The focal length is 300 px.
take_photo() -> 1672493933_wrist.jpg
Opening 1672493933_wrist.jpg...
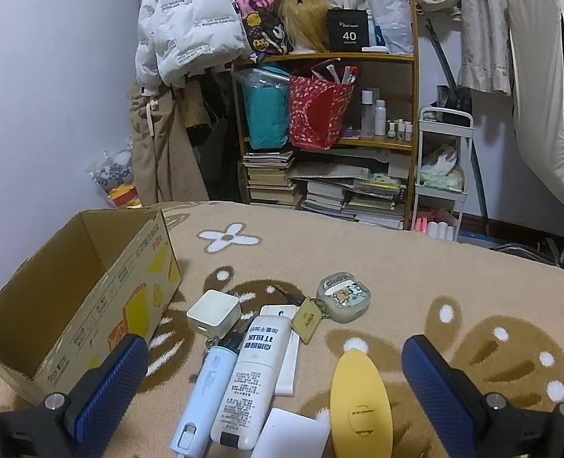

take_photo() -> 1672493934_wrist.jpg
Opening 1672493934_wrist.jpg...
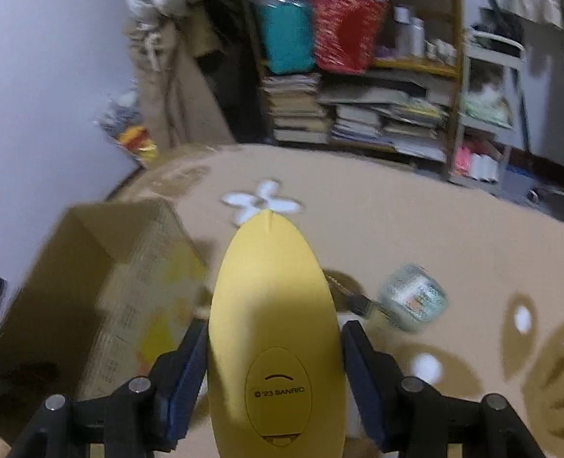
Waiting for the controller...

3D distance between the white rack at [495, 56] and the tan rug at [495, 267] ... 71.4 centimetres
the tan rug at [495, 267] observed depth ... 26.8 centimetres
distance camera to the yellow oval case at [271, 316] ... 10.3 centimetres
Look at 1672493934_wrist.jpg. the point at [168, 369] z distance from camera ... 8.1 centimetres
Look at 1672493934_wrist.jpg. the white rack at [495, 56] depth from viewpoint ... 57.5 centimetres
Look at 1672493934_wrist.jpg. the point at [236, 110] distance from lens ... 114.9 centimetres
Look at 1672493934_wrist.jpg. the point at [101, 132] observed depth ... 103.6 centimetres
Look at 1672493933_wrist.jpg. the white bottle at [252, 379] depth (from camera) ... 23.0 centimetres
